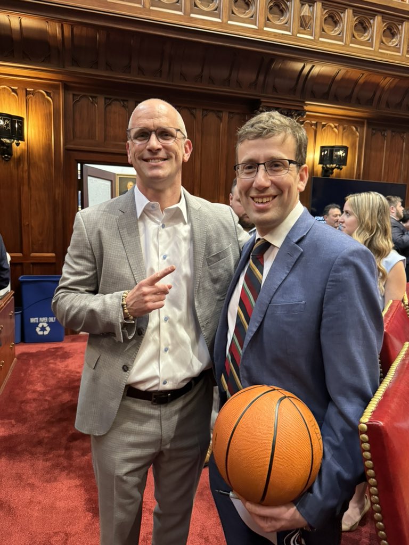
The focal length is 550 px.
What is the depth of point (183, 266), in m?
1.474
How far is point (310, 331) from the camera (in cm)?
115.0
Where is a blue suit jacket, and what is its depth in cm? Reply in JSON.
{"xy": [317, 346], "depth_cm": 116.4}
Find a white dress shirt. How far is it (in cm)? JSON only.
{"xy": [177, 315], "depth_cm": 145.5}
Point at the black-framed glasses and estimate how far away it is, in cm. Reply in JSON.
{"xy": [267, 165], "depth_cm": 123.1}
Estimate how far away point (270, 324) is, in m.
1.184
